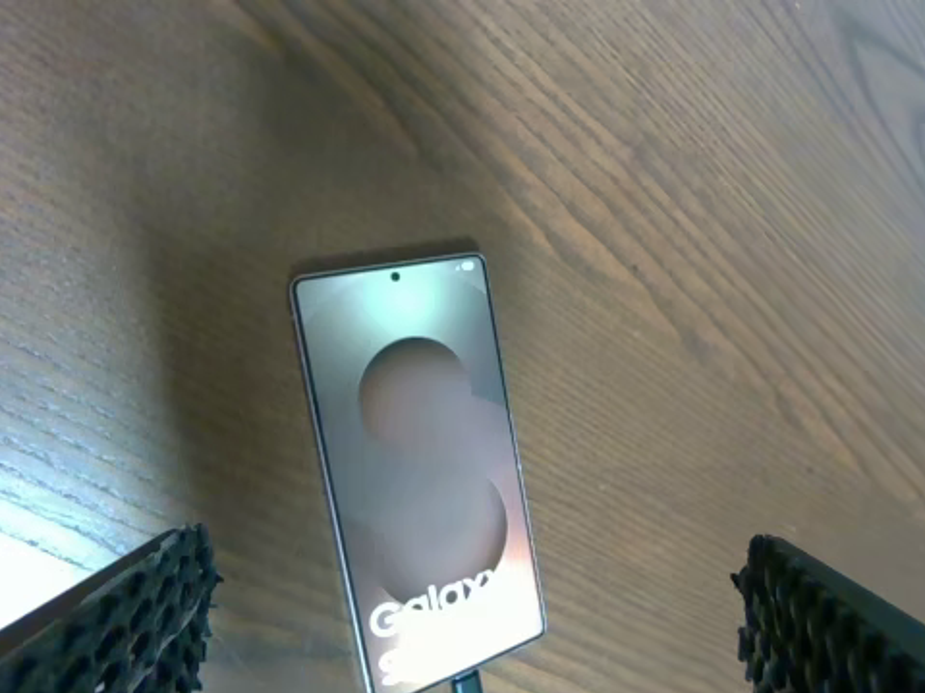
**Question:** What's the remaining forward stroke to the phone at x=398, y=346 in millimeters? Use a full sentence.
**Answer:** The phone at x=398, y=346 lies ahead of the gripper tips, along the gripper axis, by 138 mm.

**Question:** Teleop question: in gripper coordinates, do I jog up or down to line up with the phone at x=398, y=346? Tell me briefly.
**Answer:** Shift down.

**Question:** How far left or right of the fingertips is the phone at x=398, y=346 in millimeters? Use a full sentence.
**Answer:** The side offset from the fingertips to the phone at x=398, y=346 works out to 33 mm left.

